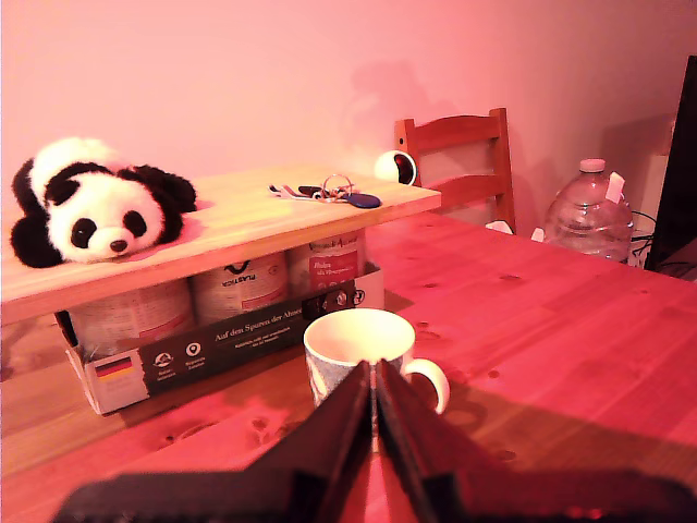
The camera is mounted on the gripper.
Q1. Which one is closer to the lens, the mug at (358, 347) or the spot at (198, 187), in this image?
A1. The nearer to the camera, of the mug at (358, 347) and the spot at (198, 187), is the mug at (358, 347).

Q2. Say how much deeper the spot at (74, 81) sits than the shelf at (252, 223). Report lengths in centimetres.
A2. The depth of the spot at (74, 81) exceeds that of the shelf at (252, 223) by 18.4 centimeters.

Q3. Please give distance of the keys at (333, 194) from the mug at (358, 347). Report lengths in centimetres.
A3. The distance from the keys at (333, 194) to the mug at (358, 347) is 19.7 centimeters.

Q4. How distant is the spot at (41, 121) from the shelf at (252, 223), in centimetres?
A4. The segment joining the shelf at (252, 223) and the spot at (41, 121) has a length of 38.2 centimeters.

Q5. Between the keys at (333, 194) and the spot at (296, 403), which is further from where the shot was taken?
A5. Of the spot at (296, 403) and the keys at (333, 194), the more distant from the viewpoint is the keys at (333, 194).

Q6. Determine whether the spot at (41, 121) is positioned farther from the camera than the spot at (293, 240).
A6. yes

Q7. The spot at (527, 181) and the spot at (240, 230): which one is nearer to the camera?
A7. Looking at the spot at (527, 181) and the spot at (240, 230), what sits nearer the lens is the spot at (240, 230).

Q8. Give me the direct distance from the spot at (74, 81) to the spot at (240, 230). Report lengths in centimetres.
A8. Measured point to point, the spot at (74, 81) and the spot at (240, 230) are 39.1 centimeters apart.

